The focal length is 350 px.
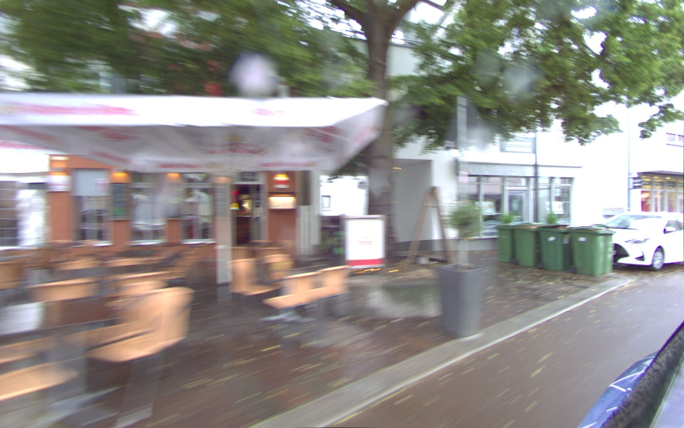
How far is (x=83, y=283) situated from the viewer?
30.5 ft

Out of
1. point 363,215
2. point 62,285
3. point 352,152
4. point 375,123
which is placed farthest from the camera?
point 62,285

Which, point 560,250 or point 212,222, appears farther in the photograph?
point 212,222

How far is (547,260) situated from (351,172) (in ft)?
18.5

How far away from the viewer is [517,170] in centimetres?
1296

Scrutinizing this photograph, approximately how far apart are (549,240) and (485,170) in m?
4.23

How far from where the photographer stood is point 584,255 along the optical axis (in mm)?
8201

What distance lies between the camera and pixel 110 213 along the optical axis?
9.35m

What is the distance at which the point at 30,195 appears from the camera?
9.42 metres

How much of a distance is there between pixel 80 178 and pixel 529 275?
11.3 metres

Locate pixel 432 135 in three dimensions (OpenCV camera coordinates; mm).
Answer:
(2199, -1662, 8194)

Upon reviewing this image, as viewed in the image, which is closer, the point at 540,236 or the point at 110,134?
the point at 110,134

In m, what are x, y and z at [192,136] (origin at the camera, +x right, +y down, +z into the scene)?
(-2.65, -1.29, 6.47)

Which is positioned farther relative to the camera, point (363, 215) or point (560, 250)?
point (560, 250)

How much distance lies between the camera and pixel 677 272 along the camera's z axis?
872cm

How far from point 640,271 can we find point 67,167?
1470cm

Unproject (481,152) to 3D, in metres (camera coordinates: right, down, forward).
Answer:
(5.19, -2.01, 12.78)

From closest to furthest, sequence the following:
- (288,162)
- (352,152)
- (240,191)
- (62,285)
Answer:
(352,152) < (288,162) < (62,285) < (240,191)

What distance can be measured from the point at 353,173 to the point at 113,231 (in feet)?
22.0

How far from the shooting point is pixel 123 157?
6.44 m

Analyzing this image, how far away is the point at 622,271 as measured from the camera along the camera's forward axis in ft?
28.5

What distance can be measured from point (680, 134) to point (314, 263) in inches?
755

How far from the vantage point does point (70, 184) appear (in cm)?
923
